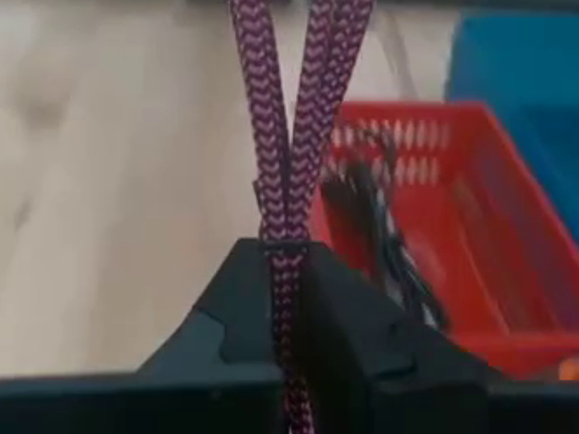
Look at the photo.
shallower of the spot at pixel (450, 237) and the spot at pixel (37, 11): spot at pixel (450, 237)
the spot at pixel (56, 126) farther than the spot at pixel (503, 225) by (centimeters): 5.7
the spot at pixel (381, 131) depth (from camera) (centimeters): 32.8
